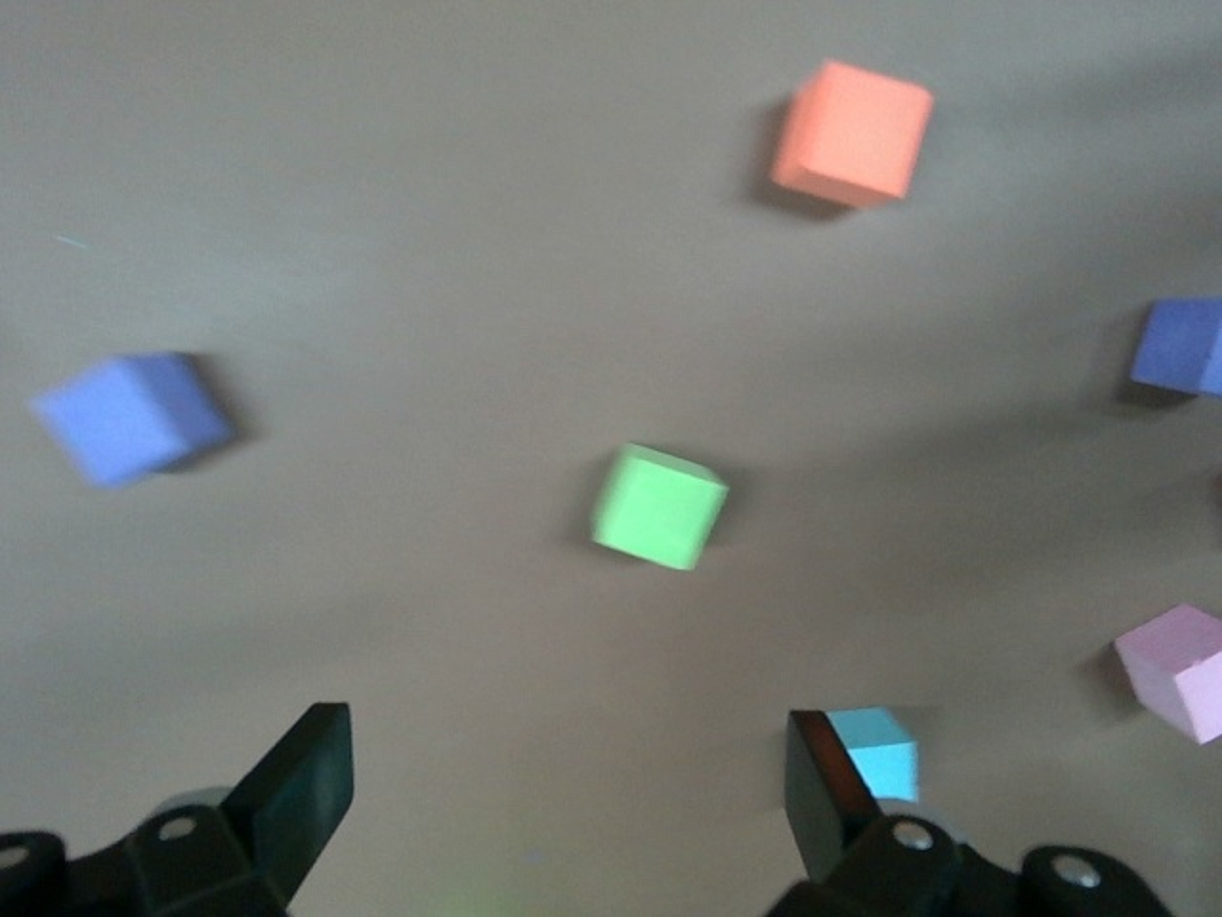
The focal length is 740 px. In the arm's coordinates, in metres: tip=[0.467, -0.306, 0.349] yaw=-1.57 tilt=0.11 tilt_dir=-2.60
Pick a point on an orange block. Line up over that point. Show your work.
Orange block: pixel (854, 128)
Where the gripper would land: (573, 464)
Gap right in the image ≈ 0.168 m
Gap up in the image ≈ 0.204 m
Image right, in the arm's axes = (cos(yaw), sin(yaw)) = (cos(-1.57), sin(-1.57)) = (0.001, -1.000)
Image up, in the arm's axes = (-sin(yaw), cos(yaw)) = (1.000, 0.001)
Move = gap right · image right + gap up · image up = 0.168 · (0.001, -1.000) + 0.204 · (1.000, 0.001) = (0.204, -0.168) m
New position = tip + move = (0.467, -0.306) + (0.204, -0.168) = (0.671, -0.474) m
Distance to move = √(0.204² + (-0.168)²) = 0.264 m
Already lined up (within 0.02 m)? 0.264 ≥ 0.02, so no
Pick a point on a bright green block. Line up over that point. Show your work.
Bright green block: pixel (659, 505)
Where the gripper would land: (573, 464)
Gap right in the image ≈ 0.053 m
Gap up in the image ≈ -0.017 m
Image right, in the arm's axes = (cos(yaw), sin(yaw)) = (cos(-1.57), sin(-1.57)) = (0.001, -1.000)
Image up, in the arm's axes = (-sin(yaw), cos(yaw)) = (1.000, 0.001)
Move = gap right · image right + gap up · image up = 0.053 · (0.001, -1.000) + (-0.017) · (1.000, 0.001) = (-0.017, -0.053) m
New position = tip + move = (0.467, -0.306) + (-0.017, -0.053) = (0.450, -0.359) m
Distance to move = √((-0.017)² + (-0.053)²) = 0.056 m
Already lined up (within 0.02 m)? 0.056 ≥ 0.02, so no
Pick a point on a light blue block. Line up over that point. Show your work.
Light blue block: pixel (138, 415)
Where the gripper would land: (573, 464)
Gap right in the image ≈ -0.258 m
Gap up in the image ≈ 0.048 m
Image right, in the arm's axes = (cos(yaw), sin(yaw)) = (cos(-1.57), sin(-1.57)) = (0.001, -1.000)
Image up, in the arm's axes = (-sin(yaw), cos(yaw)) = (1.000, 0.001)
Move = gap right · image right + gap up · image up = -0.258 · (0.001, -1.000) + 0.048 · (1.000, 0.001) = (0.048, 0.258) m
New position = tip + move = (0.467, -0.306) + (0.048, 0.258) = (0.515, -0.048) m
Distance to move = √(0.048² + 0.258²) = 0.262 m
Already lined up (within 0.02 m)? 0.262 ≥ 0.02, so no
